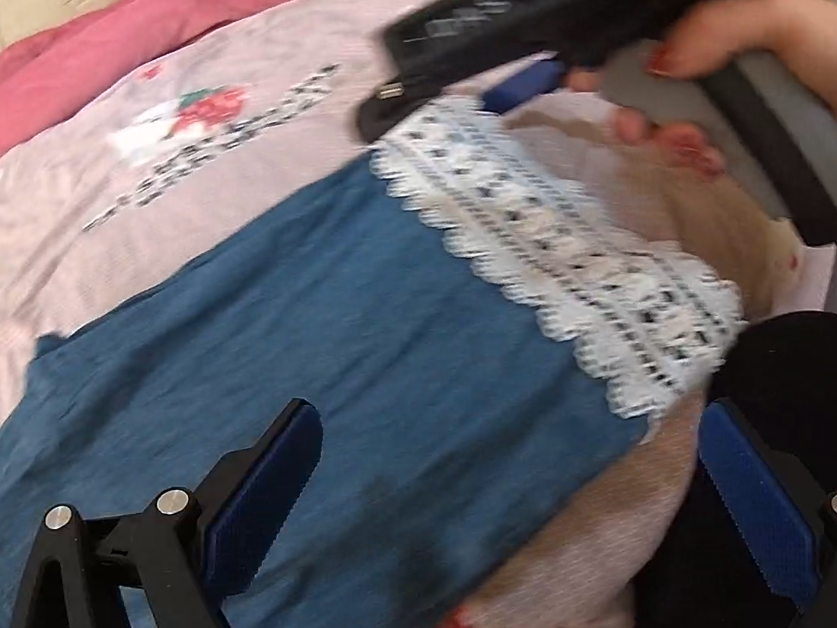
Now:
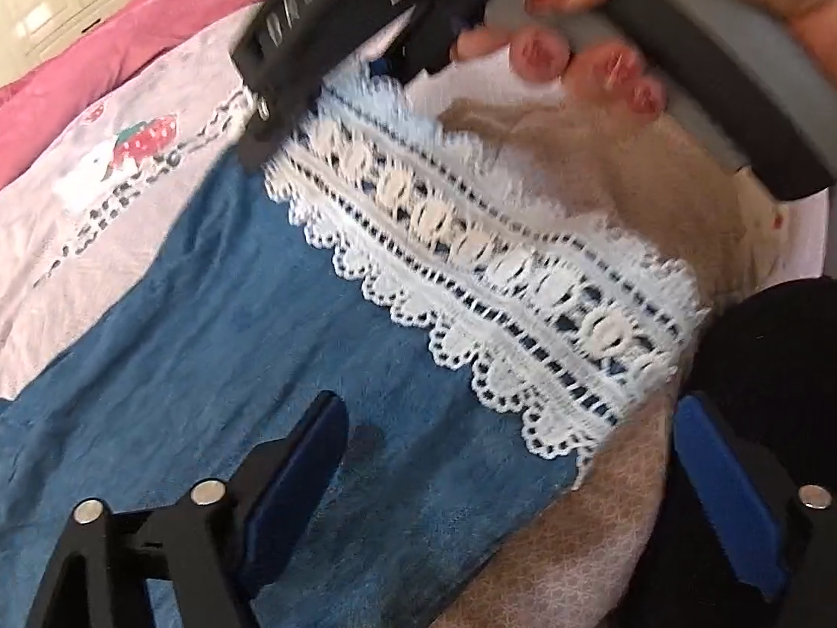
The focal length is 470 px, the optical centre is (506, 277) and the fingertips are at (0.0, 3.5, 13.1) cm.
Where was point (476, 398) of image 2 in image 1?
[576, 365]
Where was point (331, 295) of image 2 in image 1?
[450, 270]
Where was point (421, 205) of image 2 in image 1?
[530, 212]
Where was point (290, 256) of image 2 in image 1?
[407, 232]
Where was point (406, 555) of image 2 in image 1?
[505, 493]
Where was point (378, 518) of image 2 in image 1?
[487, 458]
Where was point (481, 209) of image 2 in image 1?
[580, 224]
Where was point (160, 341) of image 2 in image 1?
[261, 294]
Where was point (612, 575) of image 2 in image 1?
[655, 528]
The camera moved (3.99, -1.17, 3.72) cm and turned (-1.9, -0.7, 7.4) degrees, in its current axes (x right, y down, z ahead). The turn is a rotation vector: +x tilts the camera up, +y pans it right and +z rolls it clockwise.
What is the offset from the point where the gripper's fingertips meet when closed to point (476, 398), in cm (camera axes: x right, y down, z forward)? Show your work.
In image 1: (576, 365)
Lens distortion: small
With the camera's turn undone = (576, 365) rotated by (1.9, 0.7, -7.4) degrees = (591, 339)
Parallax in x = 591 - 476 = 115 px
Pixels from centre = 591 - 506 = 85 px
Depth = (focal length × move right - pixels from centre × move ahead) / parallax = (470 × 3.99 - 85 × 3.72) / 115 = (1875.3 - 316.2) / 115 = 1559.1 / 115 = 13.6 cm
Right of the camera = (x - centre x) × depth / focal length = (476 - 506) × 13.6 / 470 = -0.9 cm
Down from the camera = (y - centre y) × depth / focal length = (398 - 277) × 13.6 / 470 = 3.5 cm
From the fingertips = (right, down, depth) - fingertips = (-0.9, 3.5, 13.6) - (0.0, 3.5, 13.1) = (-0.9, 0.0, 0.5) cm
Between the fingers? maybe
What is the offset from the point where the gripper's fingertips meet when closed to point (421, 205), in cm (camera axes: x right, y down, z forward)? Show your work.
In image 1: (530, 212)
Lens distortion: small
With the camera's turn undone = (530, 212) rotated by (1.9, 0.7, -7.4) degrees = (526, 193)
Parallax in x = 526 - 421 = 105 px
Pixels from centre = 526 - 506 = 20 px
Depth = (focal length × move right - pixels from centre × move ahead) / parallax = (470 × 3.99 - 20 × 3.72) / 105 = (1875.3 - 74.4) / 105 = 1800.9 / 105 = 17.2 cm
Right of the camera = (x - centre x) × depth / focal length = (421 - 506) × 17.2 / 470 = -3.1 cm
Down from the camera = (y - centre y) × depth / focal length = (205 - 277) × 17.2 / 470 = -2.6 cm
From the fingertips = (right, down, depth) - fingertips = (-3.1, -2.6, 17.2) - (0.0, 3.5, 13.1) = (-3.1, -6.1, 4.1) cm
Between the fingers? no
